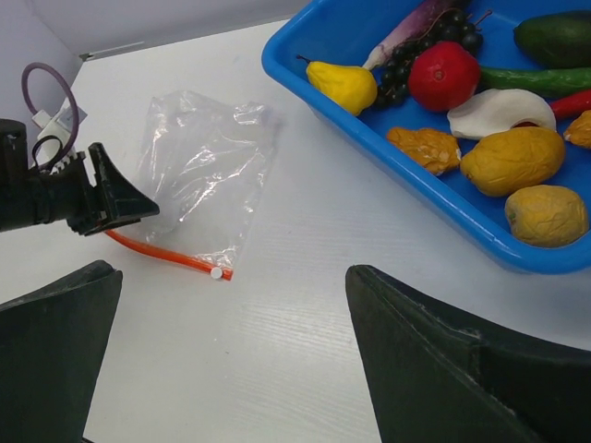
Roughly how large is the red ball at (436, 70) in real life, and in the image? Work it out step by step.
Real size ≈ 7.0 cm
Edge pixels: (420, 54), (466, 100)
Apparent size = √((466 − 420)² + (100 − 54)²) = 65 px
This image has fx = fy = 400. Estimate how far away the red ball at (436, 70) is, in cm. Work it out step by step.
Depth = focal length × real size / apparent size = 400 × 7.0 / 65 = 43.1 cm
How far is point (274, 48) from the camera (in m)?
0.473
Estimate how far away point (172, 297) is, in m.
0.540
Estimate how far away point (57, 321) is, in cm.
9.9
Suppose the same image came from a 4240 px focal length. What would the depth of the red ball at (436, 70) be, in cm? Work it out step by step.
Depth = focal length × real size / apparent size = 4240 × 7.0 / 65 = 456.6 cm
